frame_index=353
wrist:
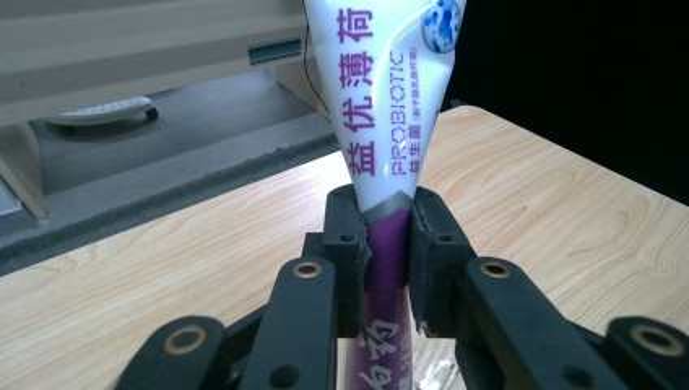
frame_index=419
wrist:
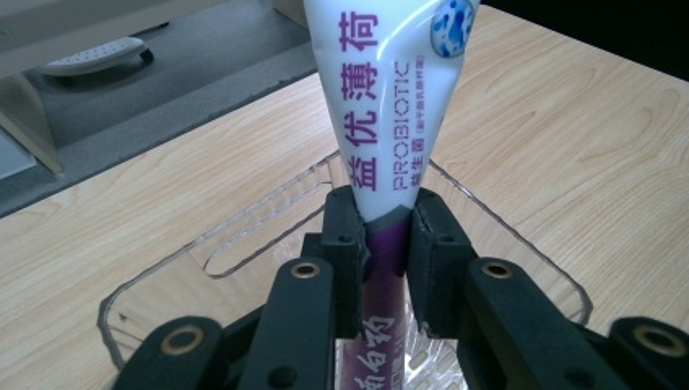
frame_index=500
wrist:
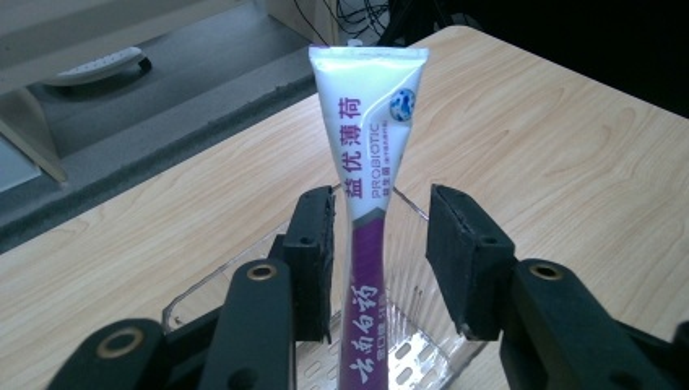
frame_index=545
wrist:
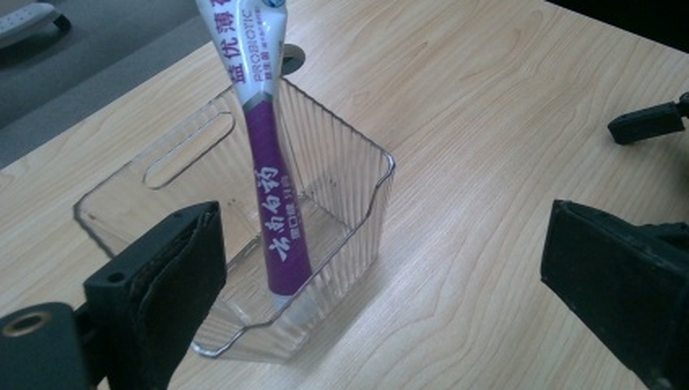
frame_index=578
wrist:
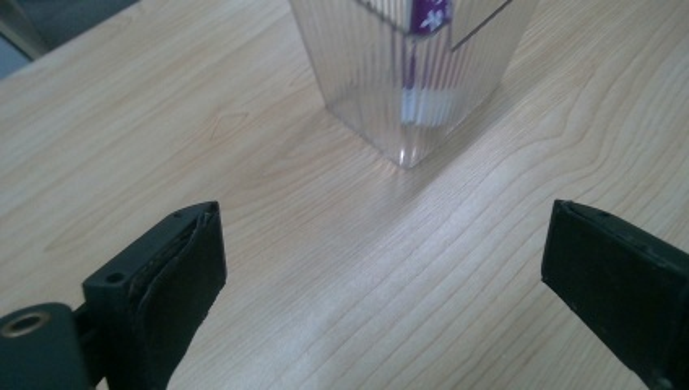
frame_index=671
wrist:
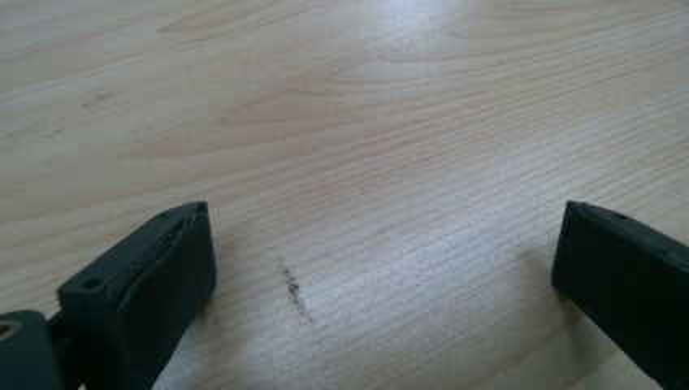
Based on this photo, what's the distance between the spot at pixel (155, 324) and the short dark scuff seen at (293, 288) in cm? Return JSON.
{"result_cm": 3.9}

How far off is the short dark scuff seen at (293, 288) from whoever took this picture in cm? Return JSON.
{"result_cm": 9.7}

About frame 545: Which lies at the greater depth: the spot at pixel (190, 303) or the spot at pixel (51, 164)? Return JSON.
{"result": "spot at pixel (51, 164)"}

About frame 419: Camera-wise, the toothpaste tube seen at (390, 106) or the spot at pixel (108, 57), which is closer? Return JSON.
{"result": "toothpaste tube seen at (390, 106)"}

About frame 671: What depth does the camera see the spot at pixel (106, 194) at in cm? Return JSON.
{"result_cm": 11.0}

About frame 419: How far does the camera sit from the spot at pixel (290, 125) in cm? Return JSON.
{"result_cm": 31.6}

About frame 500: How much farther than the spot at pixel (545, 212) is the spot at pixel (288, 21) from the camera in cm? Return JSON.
{"result_cm": 145.8}

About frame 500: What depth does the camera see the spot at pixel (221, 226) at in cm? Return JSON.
{"result_cm": 29.8}

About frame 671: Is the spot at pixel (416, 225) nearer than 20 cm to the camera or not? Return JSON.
{"result": true}

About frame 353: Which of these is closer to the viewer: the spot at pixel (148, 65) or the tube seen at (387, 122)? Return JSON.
{"result": "tube seen at (387, 122)"}

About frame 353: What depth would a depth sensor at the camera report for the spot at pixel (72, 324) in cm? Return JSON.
{"result_cm": 24.1}

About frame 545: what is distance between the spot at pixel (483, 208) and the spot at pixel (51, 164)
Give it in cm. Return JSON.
{"result_cm": 36.4}

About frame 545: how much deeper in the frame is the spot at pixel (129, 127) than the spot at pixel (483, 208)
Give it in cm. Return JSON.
{"result_cm": 6.6}

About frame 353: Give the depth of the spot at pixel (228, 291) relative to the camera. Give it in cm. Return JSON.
{"result_cm": 26.3}

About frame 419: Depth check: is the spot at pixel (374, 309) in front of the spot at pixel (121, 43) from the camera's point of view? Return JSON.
{"result": true}

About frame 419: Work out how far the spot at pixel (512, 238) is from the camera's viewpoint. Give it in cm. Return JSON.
{"result_cm": 10.2}

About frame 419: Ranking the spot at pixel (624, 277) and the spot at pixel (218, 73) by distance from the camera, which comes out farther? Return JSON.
{"result": "spot at pixel (218, 73)"}

